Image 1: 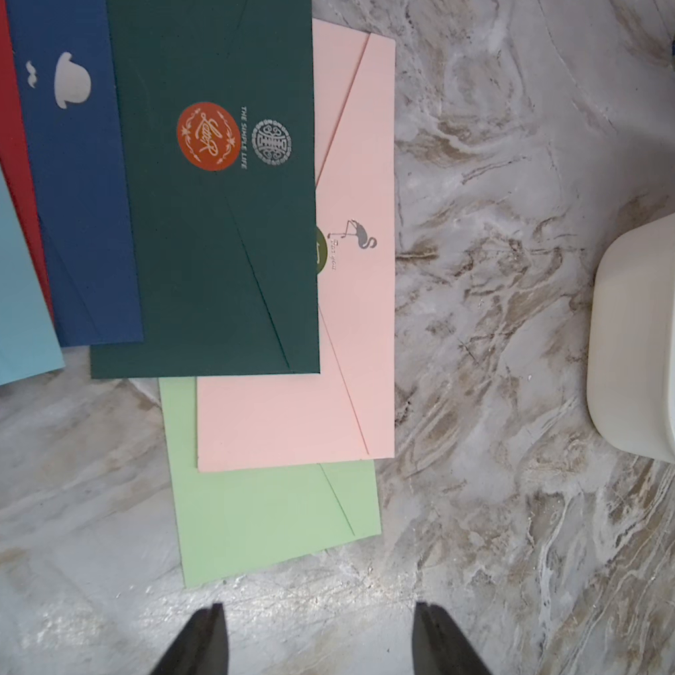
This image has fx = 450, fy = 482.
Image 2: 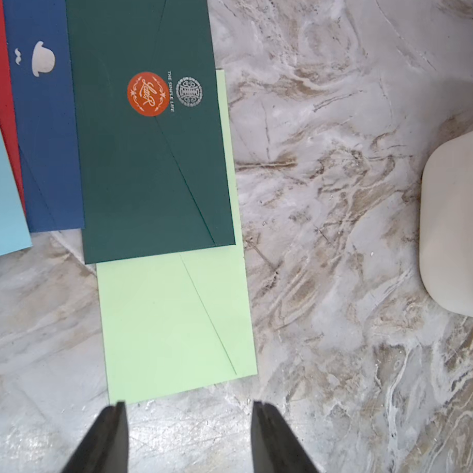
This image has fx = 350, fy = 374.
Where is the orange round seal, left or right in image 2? left
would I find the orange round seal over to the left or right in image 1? left
